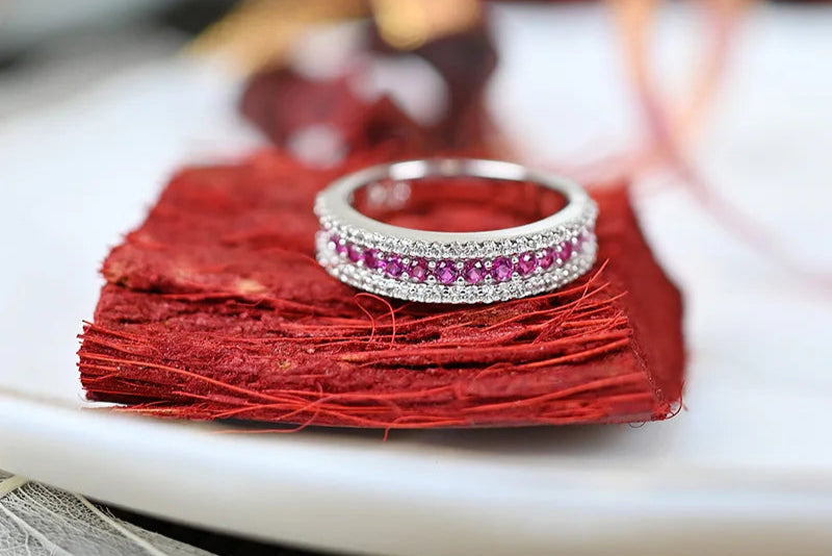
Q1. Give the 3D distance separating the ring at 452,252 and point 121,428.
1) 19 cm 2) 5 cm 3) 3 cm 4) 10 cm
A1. 3

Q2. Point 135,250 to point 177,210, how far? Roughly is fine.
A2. 1 cm

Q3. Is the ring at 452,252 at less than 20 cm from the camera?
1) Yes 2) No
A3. 1

